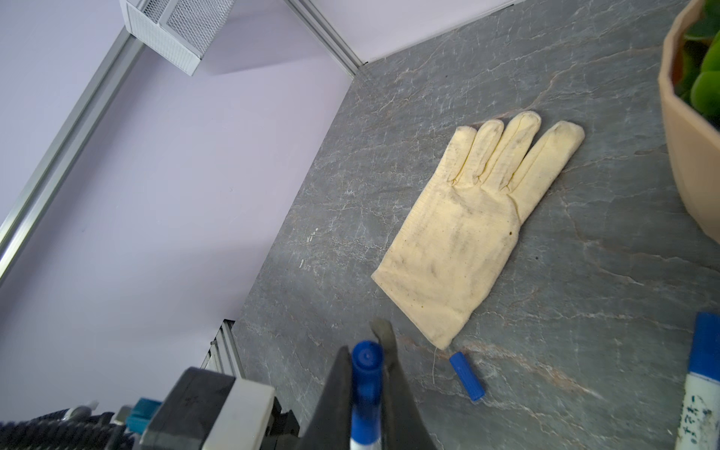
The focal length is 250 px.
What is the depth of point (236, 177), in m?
0.584
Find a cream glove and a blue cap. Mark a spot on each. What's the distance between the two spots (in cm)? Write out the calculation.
Cream glove: at (448, 252), depth ~ 28.0 cm
Blue cap: at (461, 366), depth ~ 22.5 cm
Gap across the image ~ 8.9 cm
Depth gap = 28.0 - 22.5 = 5.5 cm
Straight-line distance = sqrt(gap across the image**2 + depth gap**2) = sqrt(8.9**2 + 5.5**2) = 10.5 cm
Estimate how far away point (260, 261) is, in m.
0.644
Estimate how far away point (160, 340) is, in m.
0.567
